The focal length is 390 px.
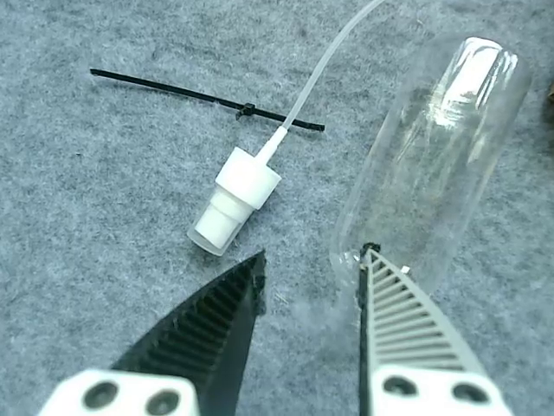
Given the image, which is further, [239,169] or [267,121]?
[267,121]

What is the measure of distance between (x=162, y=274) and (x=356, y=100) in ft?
0.375

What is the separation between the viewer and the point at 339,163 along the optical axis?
170 millimetres

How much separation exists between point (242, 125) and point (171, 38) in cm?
5.5

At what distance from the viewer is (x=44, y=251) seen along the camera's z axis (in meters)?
0.178

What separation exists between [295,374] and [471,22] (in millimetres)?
169

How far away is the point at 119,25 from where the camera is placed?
0.620 feet

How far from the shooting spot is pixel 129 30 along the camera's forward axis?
188 mm

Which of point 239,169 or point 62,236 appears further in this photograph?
point 62,236

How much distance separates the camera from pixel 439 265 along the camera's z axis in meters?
0.160

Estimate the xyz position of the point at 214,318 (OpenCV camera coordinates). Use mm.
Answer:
(-16, 29, 103)

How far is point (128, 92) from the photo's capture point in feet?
0.604

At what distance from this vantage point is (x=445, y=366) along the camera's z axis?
0.265 feet

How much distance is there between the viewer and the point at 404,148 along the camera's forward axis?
168 millimetres

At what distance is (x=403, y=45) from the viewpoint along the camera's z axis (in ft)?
0.570

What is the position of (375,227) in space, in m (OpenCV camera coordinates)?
(0.042, 0.008, 0.165)

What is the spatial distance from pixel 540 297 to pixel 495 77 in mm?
93

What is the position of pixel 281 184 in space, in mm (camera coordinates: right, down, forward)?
(2, -10, 171)

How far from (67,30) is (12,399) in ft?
0.565

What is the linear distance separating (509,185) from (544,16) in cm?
7.8
